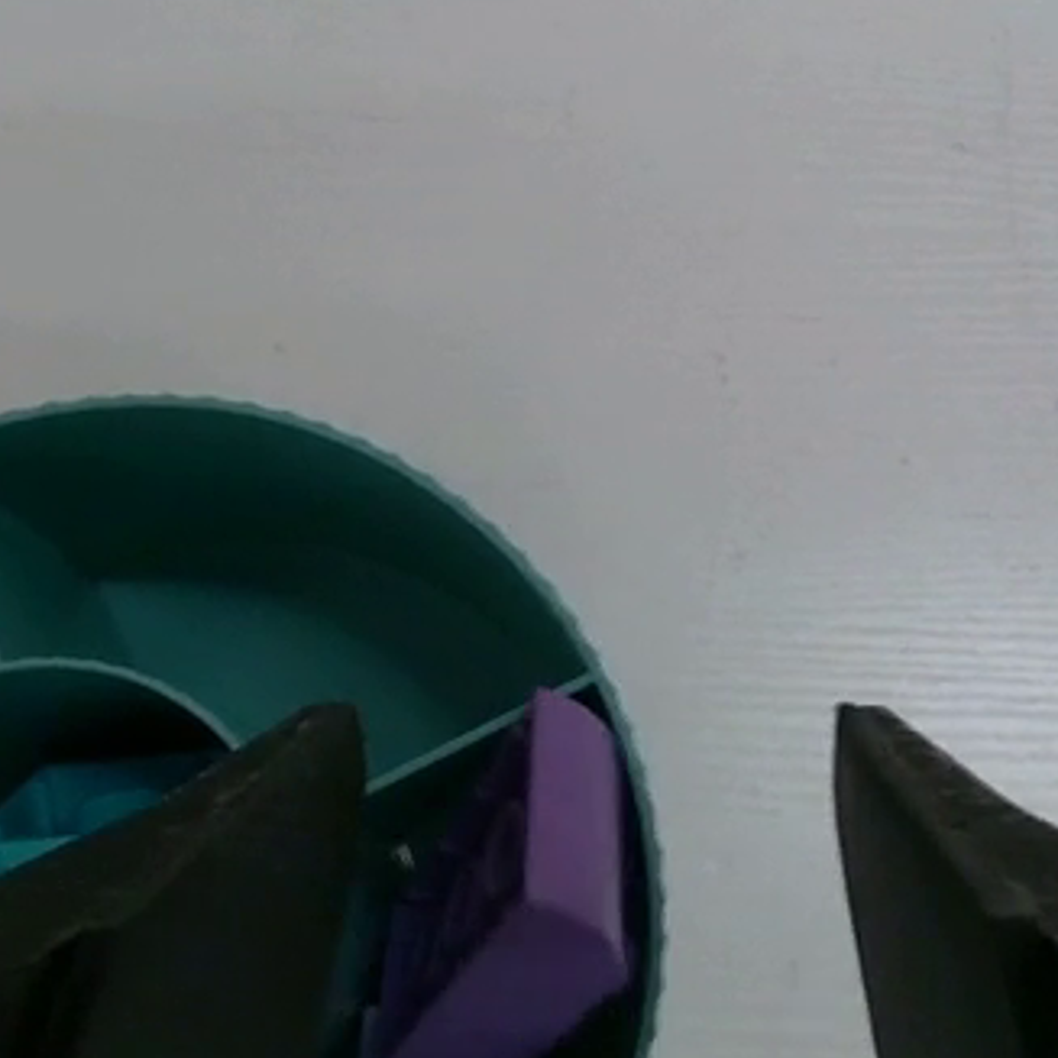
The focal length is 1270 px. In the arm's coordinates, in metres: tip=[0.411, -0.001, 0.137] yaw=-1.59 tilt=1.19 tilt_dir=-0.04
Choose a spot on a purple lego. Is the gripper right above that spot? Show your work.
Purple lego: at (509, 933)
Going straight down, the gripper lands at: (586, 755)
Error right in the picture ≈ -0.010 m
Error up in the picture ≈ -0.022 m
Picture right, in the arm's axes = (cos(yaw), sin(yaw)) = (cos(-1.59), sin(-1.59)) = (-0.019, -1.000)
Picture up, in the arm's axes = (-sin(yaw), cos(yaw)) = (1.000, -0.019)
Move = error right × picture right + error up × picture up = -0.010 × (-0.019, -1.000) + (-0.022) × (1.000, -0.019) = (-0.022, 0.010) m
Goal = tip + move = (0.411, -0.001) + (-0.022, 0.010) = (0.389, 0.009) m
Distance to move = √((-0.022)² + 0.010²) = 0.024 m
Lined up (within 0.02 m)? 0.024 ≥ 0.02, so no
